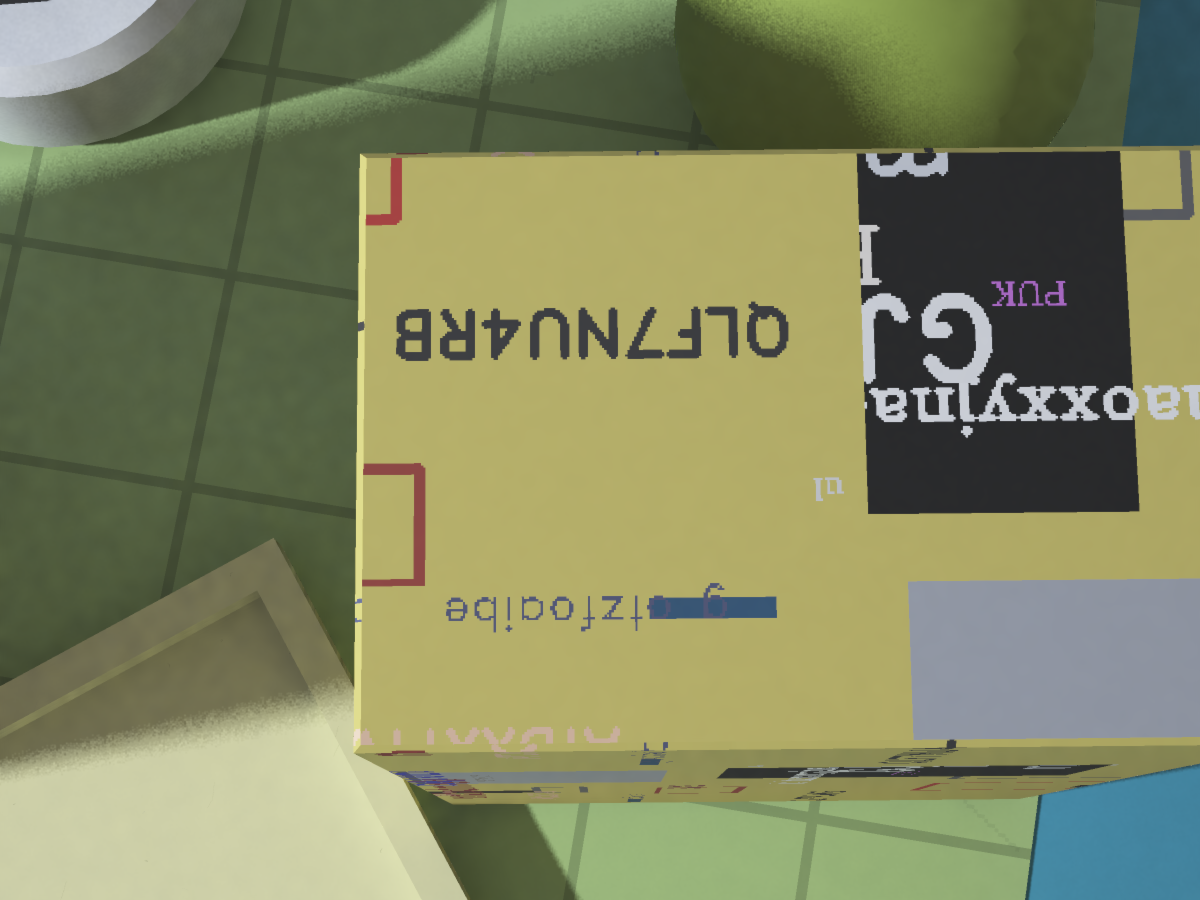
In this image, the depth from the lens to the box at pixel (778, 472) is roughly 9.6 in.
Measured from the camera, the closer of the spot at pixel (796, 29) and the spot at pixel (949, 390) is the spot at pixel (949, 390).
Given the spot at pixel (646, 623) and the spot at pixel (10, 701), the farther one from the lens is the spot at pixel (10, 701).
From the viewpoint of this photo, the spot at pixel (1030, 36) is 14.3 in away.
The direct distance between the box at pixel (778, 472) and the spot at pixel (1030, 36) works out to 5.8 in.
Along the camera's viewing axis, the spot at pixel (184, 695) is 15.7 in out.
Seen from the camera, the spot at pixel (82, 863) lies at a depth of 15.5 in.
